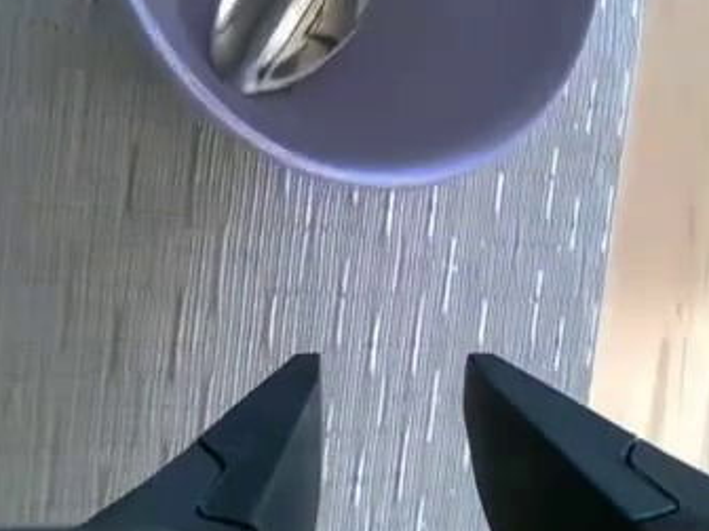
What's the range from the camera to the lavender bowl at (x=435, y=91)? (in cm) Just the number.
22.0

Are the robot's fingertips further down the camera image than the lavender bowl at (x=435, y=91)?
yes

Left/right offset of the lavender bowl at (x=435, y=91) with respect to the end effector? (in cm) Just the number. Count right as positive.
+2.3

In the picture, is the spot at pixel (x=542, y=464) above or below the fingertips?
below

